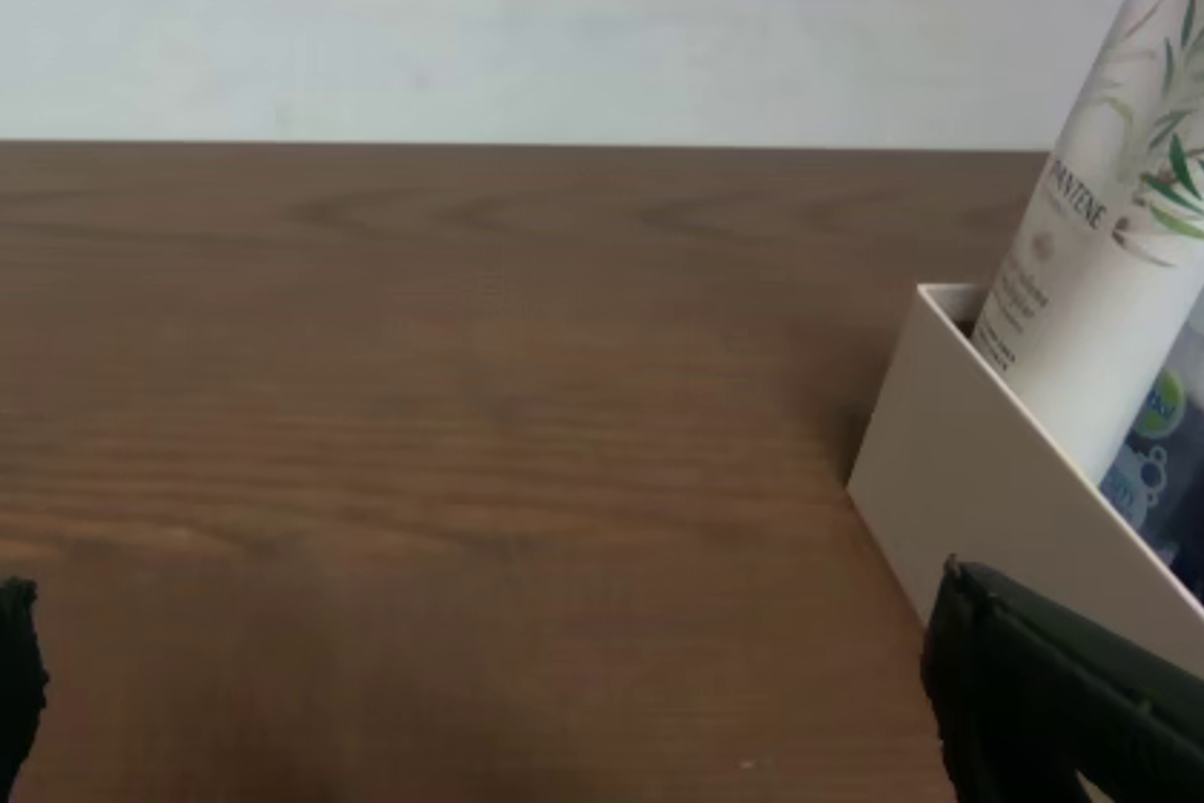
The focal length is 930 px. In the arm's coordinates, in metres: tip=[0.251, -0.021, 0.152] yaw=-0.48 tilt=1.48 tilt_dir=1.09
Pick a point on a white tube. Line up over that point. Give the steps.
White tube: at (1148, 144)
Where the gripper would land: below the image
Gap right in the image: about 0.167 m
Gap up in the image: about 0.149 m
Image right, in the arm's axes = (cos(yaw), sin(yaw)) = (cos(-0.48), sin(-0.48)) = (0.887, -0.462)
Image up, in the arm's axes = (-sin(yaw), cos(yaw)) = (0.462, 0.887)
Move = gap right * image right + gap up * image up = 0.167 * (0.887, -0.462) + 0.149 * (0.462, 0.887) = (0.217, 0.055) m
Goal = tip + move = (0.251, -0.021) + (0.217, 0.055) = (0.468, 0.034) m
Length of the move = sqrt(0.217^2 + 0.055^2) = 0.224 m
Already lined up (within 0.02 m)? 0.224 >= 0.02, so no
